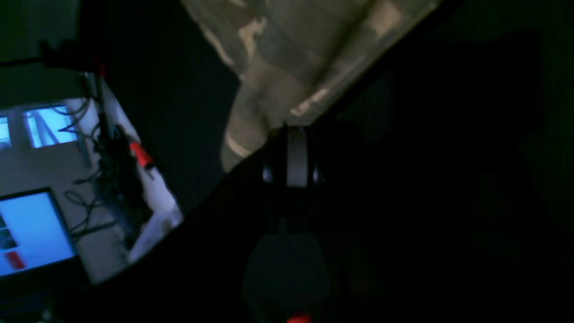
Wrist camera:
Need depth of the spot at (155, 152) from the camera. It's roughly 38.6cm from the lens.
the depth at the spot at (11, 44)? About 48.2cm.
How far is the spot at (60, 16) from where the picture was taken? Maybe 50.1cm.
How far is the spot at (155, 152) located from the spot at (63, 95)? Around 45.9cm, point to point.
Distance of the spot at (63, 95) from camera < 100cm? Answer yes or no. Yes
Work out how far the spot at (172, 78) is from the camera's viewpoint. Its depth is about 25.6cm.
